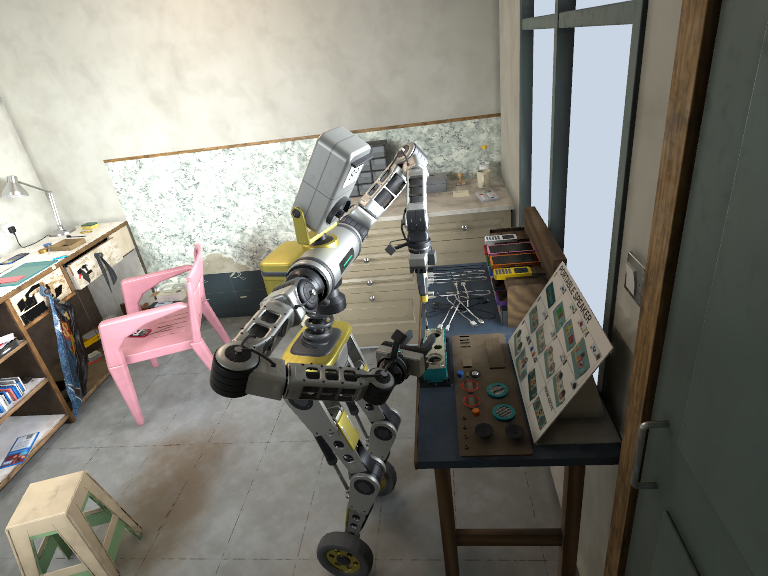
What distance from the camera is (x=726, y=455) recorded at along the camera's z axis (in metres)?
0.622

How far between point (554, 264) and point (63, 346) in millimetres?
2662

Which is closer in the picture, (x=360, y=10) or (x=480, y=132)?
(x=360, y=10)

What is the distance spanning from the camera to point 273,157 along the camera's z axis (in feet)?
10.087

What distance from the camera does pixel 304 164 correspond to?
121.20 inches

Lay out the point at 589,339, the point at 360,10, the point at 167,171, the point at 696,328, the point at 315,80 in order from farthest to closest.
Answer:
the point at 167,171 → the point at 315,80 → the point at 360,10 → the point at 589,339 → the point at 696,328

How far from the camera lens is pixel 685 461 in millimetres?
754

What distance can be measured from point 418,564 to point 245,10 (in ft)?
9.526

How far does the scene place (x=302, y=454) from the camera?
2.334m

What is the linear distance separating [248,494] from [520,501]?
1.192m

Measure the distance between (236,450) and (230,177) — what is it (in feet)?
5.728

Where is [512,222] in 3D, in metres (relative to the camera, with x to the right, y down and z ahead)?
(0.720, -0.367, 2.674)

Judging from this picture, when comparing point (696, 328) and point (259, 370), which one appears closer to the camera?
point (696, 328)

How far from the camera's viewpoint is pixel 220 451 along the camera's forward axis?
242.3 cm

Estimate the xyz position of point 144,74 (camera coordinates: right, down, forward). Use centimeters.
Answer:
(-145.9, -130.0, 290.6)

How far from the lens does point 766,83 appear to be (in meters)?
0.496

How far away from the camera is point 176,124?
3.031 metres

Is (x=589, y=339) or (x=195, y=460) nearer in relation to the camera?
(x=589, y=339)

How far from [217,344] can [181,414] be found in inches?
28.01

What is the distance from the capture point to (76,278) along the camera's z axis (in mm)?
2822

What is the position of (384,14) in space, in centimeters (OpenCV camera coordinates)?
(0.3, -151.8, 264.8)

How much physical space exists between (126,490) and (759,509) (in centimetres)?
249.2

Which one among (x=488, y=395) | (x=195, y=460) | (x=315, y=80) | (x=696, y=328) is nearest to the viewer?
(x=696, y=328)
